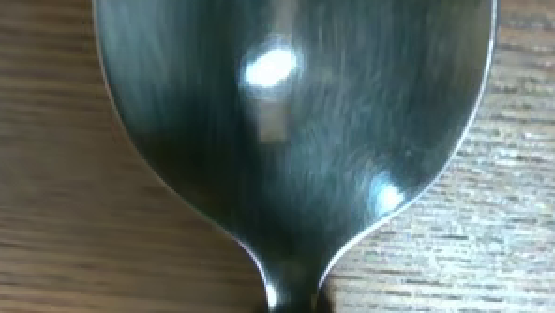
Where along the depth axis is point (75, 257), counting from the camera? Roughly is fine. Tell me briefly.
Depth: 91 millimeters.

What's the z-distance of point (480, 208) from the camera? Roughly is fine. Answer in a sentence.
It's roughly 87 millimeters from the lens.

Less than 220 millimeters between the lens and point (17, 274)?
yes

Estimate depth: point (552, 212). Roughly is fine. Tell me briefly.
Roughly 87 millimeters.

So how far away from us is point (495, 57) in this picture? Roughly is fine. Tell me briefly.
Approximately 76 millimeters.

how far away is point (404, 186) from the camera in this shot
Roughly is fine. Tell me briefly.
Close to 84 millimeters.

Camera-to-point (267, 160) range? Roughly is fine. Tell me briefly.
About 82 millimeters.

